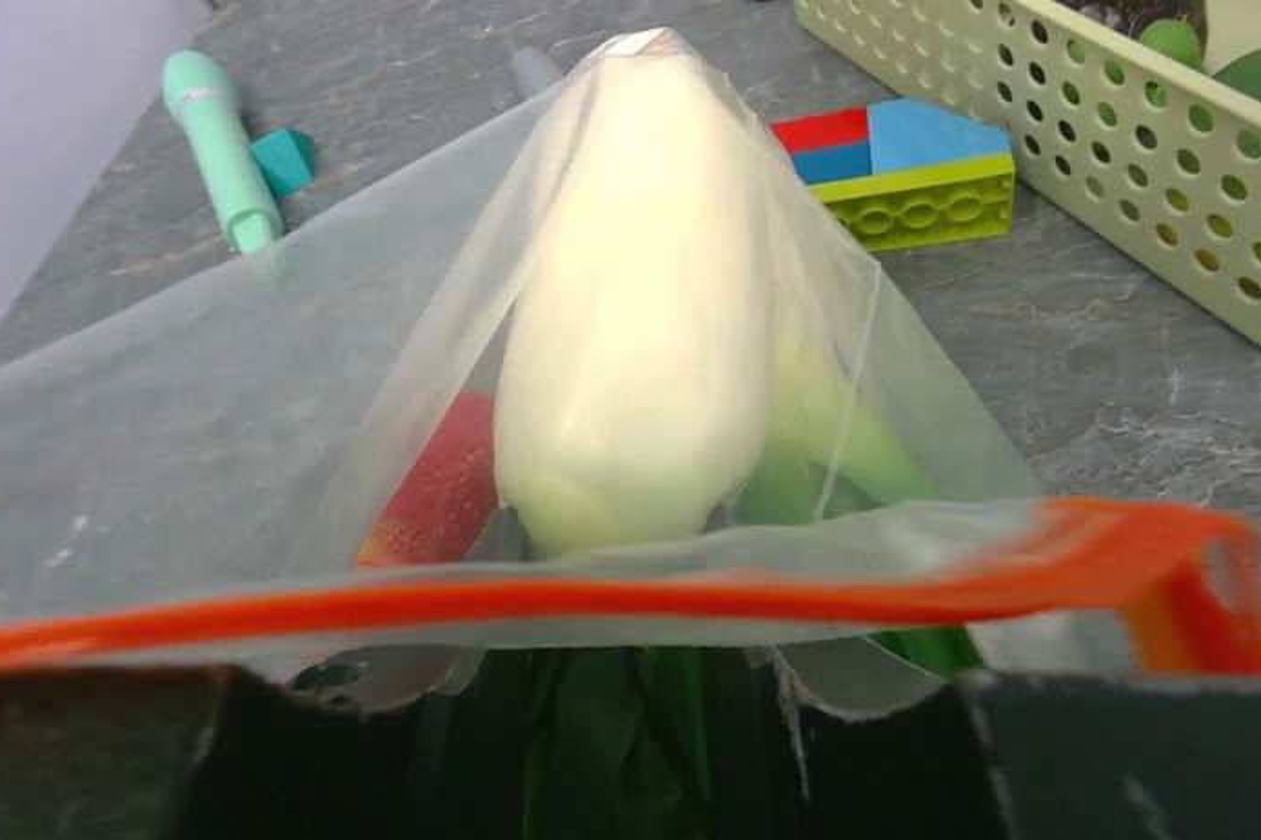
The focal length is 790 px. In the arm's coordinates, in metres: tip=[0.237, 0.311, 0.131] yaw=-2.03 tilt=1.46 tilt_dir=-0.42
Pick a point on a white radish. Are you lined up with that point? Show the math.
White radish: at (636, 310)
Spot straight below the gripper: (621, 527)
Gap right in the image ≈ 0.015 m
Gap up in the image ≈ 0.021 m
Image right, in the arm's axes = (cos(yaw), sin(yaw)) = (cos(-2.03), sin(-2.03)) = (-0.443, -0.896)
Image up, in the arm's axes = (-sin(yaw), cos(yaw)) = (0.896, -0.443)
Move = gap right * image right + gap up * image up = 0.015 * (-0.443, -0.896) + 0.021 * (0.896, -0.443) = (0.012, -0.023) m
New position = tip + move = (0.237, 0.311) + (0.012, -0.023) = (0.249, 0.288) m
Distance to move = sqrt(0.012^2 + (-0.023)^2) = 0.026 m
Lined up (within 0.02 m)? 0.026 >= 0.02, so no
